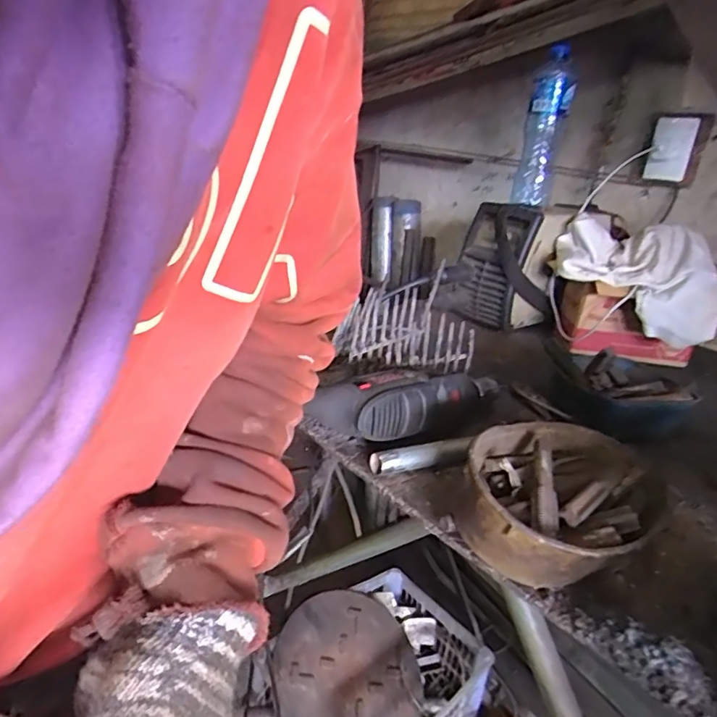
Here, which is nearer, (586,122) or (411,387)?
(411,387)

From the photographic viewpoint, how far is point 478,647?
103.4 cm

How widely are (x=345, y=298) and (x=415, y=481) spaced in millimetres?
226

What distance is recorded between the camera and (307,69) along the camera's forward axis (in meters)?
0.19

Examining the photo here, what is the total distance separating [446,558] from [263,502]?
45.30 inches

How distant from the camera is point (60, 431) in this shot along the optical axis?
151mm

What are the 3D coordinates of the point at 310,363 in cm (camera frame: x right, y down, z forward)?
(-3.3, 0.3, 35.5)

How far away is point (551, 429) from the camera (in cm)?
48.3

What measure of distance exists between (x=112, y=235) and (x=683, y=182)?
3.712 feet

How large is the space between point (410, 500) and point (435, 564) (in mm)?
972

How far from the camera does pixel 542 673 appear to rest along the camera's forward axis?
44.3cm

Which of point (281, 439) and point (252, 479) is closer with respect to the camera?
point (252, 479)

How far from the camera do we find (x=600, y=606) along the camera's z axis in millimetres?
374

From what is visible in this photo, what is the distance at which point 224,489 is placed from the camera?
0.28 meters

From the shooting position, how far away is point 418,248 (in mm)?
1447

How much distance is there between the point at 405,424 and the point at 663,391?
33.2 centimetres

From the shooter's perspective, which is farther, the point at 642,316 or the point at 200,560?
the point at 642,316

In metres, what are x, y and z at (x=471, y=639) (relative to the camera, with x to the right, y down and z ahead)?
(0.233, 0.576, 1.054)

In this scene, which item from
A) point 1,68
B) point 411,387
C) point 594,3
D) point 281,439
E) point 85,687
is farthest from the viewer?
point 594,3

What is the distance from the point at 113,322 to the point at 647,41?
1.16 m

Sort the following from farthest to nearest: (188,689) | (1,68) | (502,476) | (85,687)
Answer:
(502,476), (85,687), (188,689), (1,68)

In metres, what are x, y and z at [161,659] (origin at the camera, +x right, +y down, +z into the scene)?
(-0.086, 0.131, 0.224)

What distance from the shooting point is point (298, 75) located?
7.46 inches
